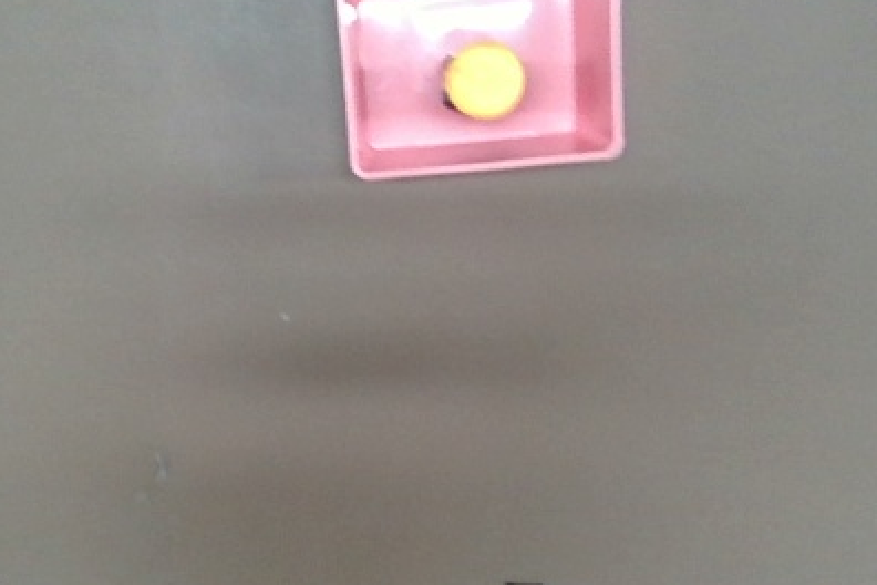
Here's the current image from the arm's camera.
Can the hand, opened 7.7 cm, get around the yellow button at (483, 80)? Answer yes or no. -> Yes
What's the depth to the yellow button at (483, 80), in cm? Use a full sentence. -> From the lens, the yellow button at (483, 80) is about 43.9 cm away.
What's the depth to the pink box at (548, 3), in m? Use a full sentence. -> In camera coordinates, the pink box at (548, 3) has a depth of 0.505 m.
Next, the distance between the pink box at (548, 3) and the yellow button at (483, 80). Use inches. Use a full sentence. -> The real-world distance between the pink box at (548, 3) and the yellow button at (483, 80) is approximately 4.1 in.
